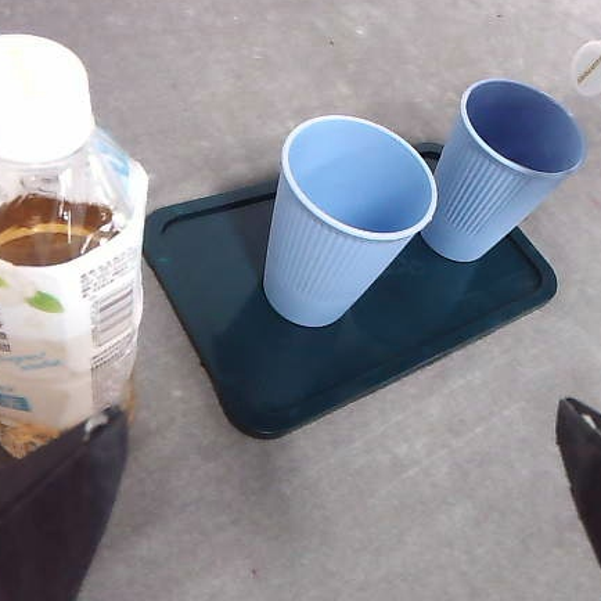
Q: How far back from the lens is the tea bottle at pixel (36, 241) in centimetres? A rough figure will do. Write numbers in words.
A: seventeen centimetres
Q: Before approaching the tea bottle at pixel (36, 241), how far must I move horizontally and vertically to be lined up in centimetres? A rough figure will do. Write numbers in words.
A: left: nine centimetres, up: two centimetres
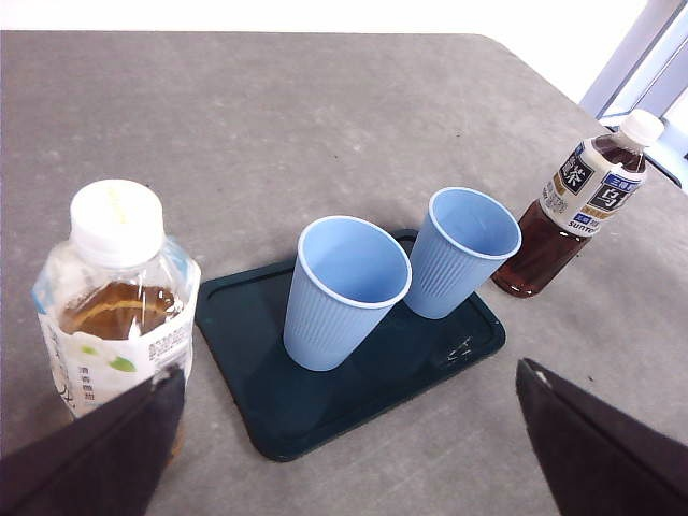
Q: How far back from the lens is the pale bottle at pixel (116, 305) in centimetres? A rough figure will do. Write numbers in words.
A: nineteen centimetres
